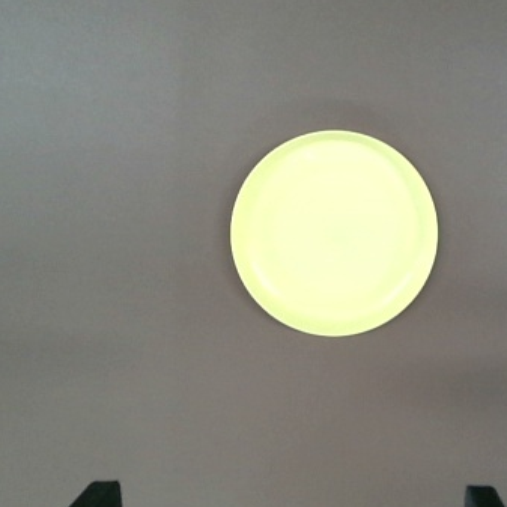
The yellow plate — how wide is it in reality? Roughly is fine.
about 19cm
Distance of the yellow plate from the lens? Roughly is fine.
about 53cm
